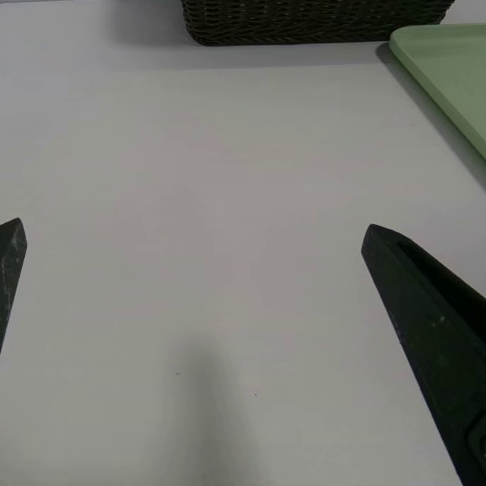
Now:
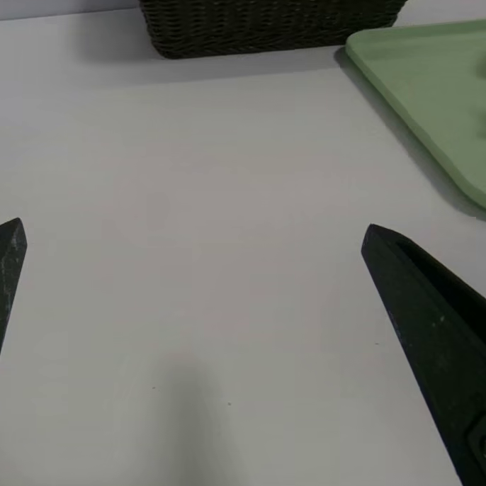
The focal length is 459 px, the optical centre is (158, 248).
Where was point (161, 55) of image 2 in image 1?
[196, 41]
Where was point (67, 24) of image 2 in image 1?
[102, 7]
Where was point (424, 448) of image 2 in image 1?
hidden
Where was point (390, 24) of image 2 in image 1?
[437, 21]
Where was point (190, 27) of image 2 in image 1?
[228, 14]
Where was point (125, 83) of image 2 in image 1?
[157, 68]
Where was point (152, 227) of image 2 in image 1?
[178, 210]
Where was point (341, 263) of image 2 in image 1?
hidden
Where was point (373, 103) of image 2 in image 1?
[417, 100]
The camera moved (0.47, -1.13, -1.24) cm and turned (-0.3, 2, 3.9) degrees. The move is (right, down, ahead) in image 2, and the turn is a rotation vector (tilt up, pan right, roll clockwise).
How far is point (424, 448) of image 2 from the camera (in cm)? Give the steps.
Match in image 1: hidden, so can't triangulate
Depth by eye ≈ 18.1 cm
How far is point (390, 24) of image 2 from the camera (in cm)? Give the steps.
Match in image 1: (437, 21)
Lens distortion: small
Without the rotation = (437, 21) rotated by (0.3, -2, -3.9) degrees = (400, 5)
Shift in y = 5 - 24 = -19 px
Pixels from centre = 5 - 248 = -243 px
Depth = (focal length · move down - pixels from centre · move ahead) / shift = (459 · (-1.13) - (-243) · (-1.24)) / (-19) = (-518.67 - 301.32) / (-19) = -819.99 / (-19) = 43.2 cm
